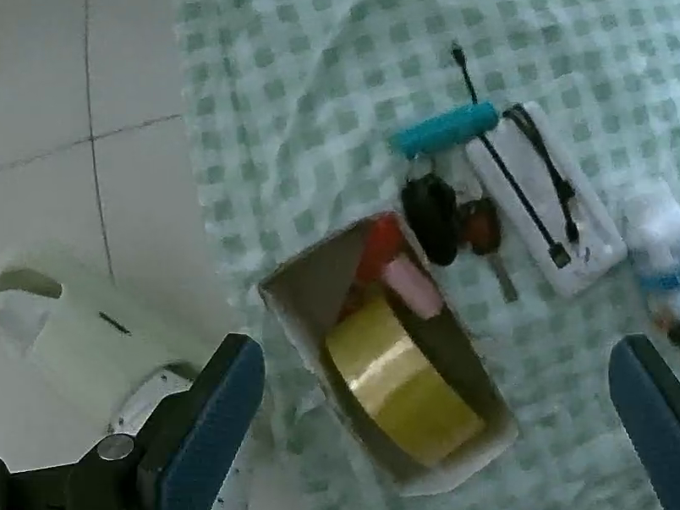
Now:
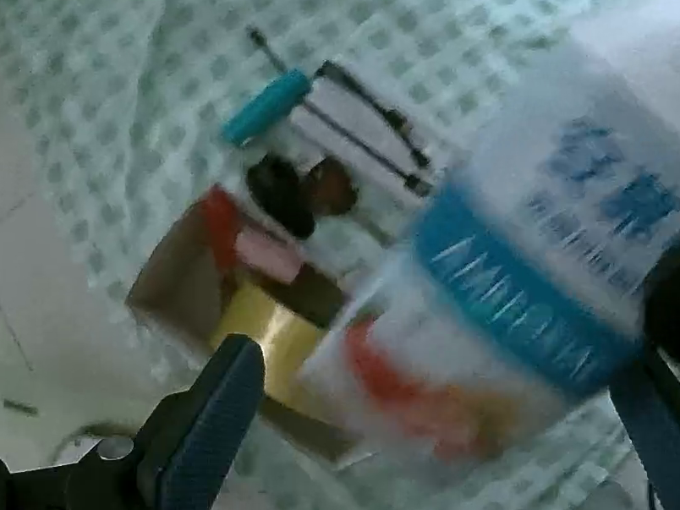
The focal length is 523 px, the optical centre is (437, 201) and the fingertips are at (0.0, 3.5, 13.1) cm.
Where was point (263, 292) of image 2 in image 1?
[395, 317]
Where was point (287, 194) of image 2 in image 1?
[435, 217]
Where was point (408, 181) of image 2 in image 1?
[553, 248]
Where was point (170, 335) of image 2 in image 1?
[283, 316]
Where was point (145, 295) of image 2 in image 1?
[274, 278]
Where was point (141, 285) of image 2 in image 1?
[280, 272]
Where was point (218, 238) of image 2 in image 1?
[373, 256]
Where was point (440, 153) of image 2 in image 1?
[590, 233]
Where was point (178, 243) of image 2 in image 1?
[332, 246]
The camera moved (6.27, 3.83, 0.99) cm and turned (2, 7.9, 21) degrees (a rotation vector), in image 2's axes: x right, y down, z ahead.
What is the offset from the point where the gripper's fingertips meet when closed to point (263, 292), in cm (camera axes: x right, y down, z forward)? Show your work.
Match in image 1: (395, 317)
Lens distortion: too large to triangulate
Depth by eye ~ 27.0 cm
Right of the camera ~ -9.5 cm
Down from the camera ~ 5.0 cm
From the fingertips = (right, down, depth) - fingertips = (-9.5, 5.0, 27.0) - (0.0, 3.5, 13.1) = (-9.5, 1.5, 13.9) cm
Would closing now pinch that exact spot? no
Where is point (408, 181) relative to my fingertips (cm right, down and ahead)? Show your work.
Match in image 1: (553, 248)
Lens distortion: small
Without the rotation = (553, 248) rotated by (-2, -7.9, -21) degrees = (493, 234)
Shift in x = 493 - 408 = 85 px
Pixels from centre = 493 - 437 = 56 px
Depth = (focal length * move right - pixels from centre * move ahead) / shift = (523 * 6.27 - 56 * 0.99) / 85 = (3279.21 - 55.44) / 85 = 3223.77 / 85 = 37.9 cm
Right of the camera = (x - centre x) * depth / focal length = (408 - 437) * 37.9 / 523 = -2.1 cm
Down from the camera = (y - centre y) * depth / focal length = (181 - 201) * 37.9 / 523 = -1.4 cm
From the fingertips = (right, down, depth) - fingertips = (-2.1, -1.4, 37.9) - (0.0, 3.5, 13.1) = (-2.1, -4.9, 24.8) cm
Would closing now pinch that exact spot? no
